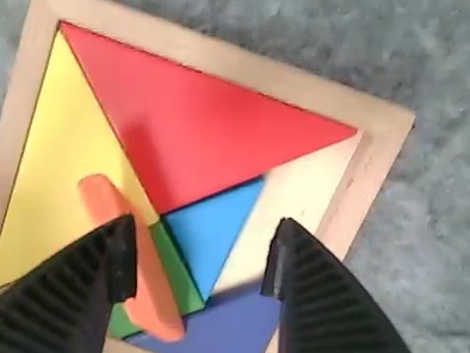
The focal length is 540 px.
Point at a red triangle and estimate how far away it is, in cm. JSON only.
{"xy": [187, 121], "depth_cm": 16.6}
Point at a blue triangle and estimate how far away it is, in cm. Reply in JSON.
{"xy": [211, 225], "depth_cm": 17.7}
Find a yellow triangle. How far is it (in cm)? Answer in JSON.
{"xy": [62, 162], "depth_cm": 17.4}
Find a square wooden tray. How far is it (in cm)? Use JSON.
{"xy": [236, 69], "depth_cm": 16.2}
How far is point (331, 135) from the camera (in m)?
0.165
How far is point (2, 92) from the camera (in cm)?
18.0
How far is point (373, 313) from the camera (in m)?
0.096
